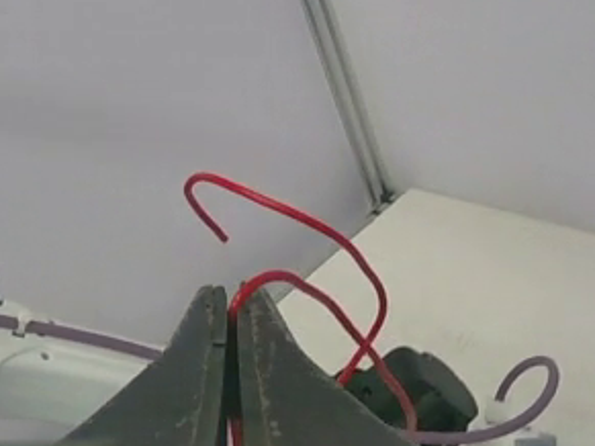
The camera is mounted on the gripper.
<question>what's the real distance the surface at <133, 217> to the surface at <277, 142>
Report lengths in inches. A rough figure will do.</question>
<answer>Approximately 9in</answer>
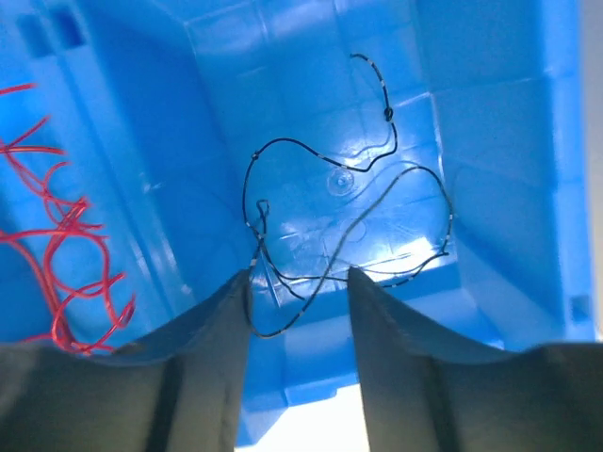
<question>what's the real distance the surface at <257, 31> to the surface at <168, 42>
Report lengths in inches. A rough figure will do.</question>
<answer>Approximately 2in</answer>
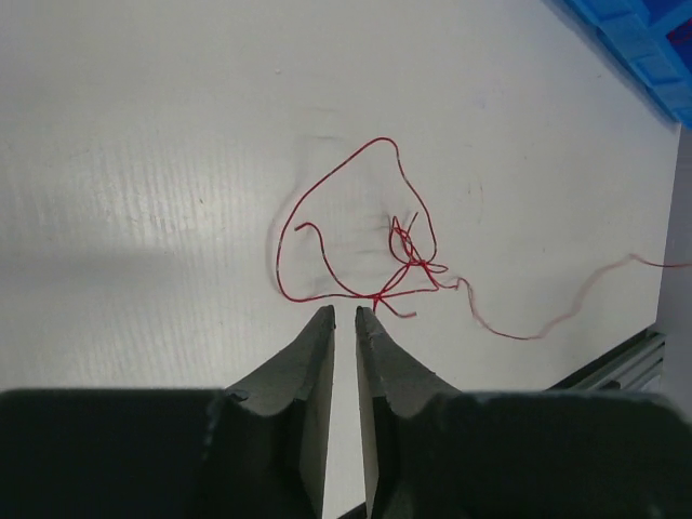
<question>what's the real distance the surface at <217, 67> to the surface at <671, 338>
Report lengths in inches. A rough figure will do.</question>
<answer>Approximately 33in</answer>
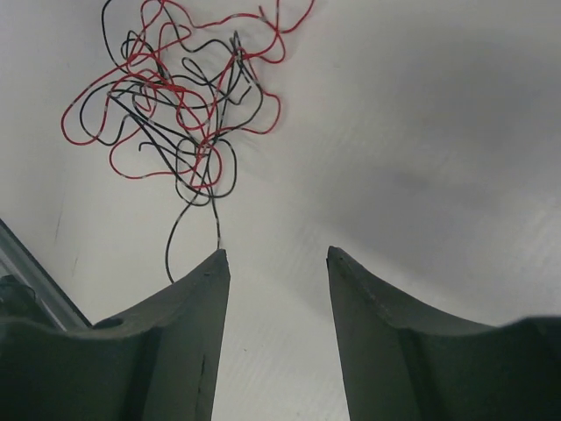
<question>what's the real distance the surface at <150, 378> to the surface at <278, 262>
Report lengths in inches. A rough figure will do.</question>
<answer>Approximately 6in</answer>
